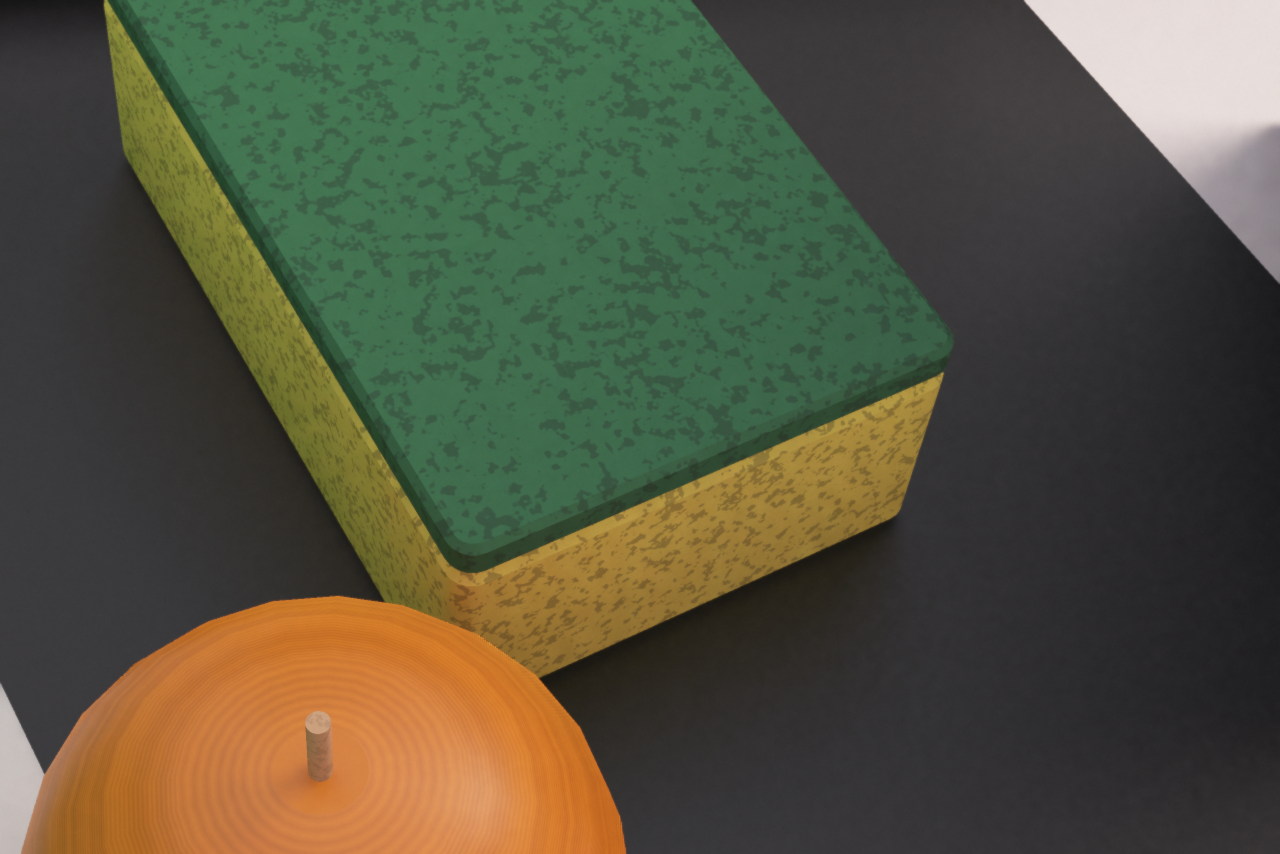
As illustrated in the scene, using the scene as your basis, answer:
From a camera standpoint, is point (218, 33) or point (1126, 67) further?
point (1126, 67)

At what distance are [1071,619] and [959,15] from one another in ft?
0.391

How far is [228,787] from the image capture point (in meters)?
0.234

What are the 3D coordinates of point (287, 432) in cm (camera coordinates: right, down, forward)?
(-5.0, 0.1, 33.2)

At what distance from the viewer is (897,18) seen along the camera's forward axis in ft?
1.297

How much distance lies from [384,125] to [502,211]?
0.022m

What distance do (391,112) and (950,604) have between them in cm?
10.3

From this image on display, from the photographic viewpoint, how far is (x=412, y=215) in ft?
1.008

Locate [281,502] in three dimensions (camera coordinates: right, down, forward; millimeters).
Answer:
(-50, 11, 328)

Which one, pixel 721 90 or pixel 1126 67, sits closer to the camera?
pixel 721 90

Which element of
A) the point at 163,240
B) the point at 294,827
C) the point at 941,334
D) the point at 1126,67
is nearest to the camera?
the point at 294,827

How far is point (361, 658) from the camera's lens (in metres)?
0.246

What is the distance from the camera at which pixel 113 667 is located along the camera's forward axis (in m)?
0.310

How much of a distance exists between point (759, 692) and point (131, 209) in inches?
4.85

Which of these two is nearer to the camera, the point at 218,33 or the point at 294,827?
the point at 294,827

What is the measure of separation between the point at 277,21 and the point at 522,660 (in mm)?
96

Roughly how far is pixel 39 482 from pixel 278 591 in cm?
3.8

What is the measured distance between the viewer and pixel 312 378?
30.7 cm

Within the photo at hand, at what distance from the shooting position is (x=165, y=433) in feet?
1.092

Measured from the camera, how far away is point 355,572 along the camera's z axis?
0.322 meters

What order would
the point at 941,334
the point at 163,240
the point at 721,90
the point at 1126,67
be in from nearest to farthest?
the point at 941,334 → the point at 721,90 → the point at 163,240 → the point at 1126,67

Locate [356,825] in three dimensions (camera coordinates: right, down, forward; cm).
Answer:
(-2.8, 4.0, 23.3)

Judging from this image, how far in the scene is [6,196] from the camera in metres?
0.356
